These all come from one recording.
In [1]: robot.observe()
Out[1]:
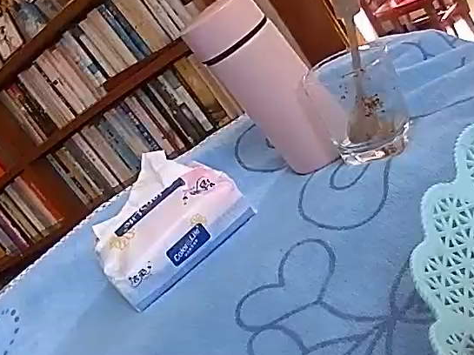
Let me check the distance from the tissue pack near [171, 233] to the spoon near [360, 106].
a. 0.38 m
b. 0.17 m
b

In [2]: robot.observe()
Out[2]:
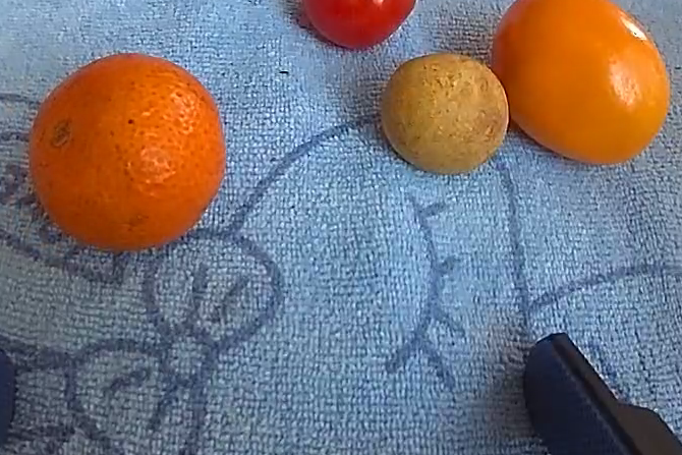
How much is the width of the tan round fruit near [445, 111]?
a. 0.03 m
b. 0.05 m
a

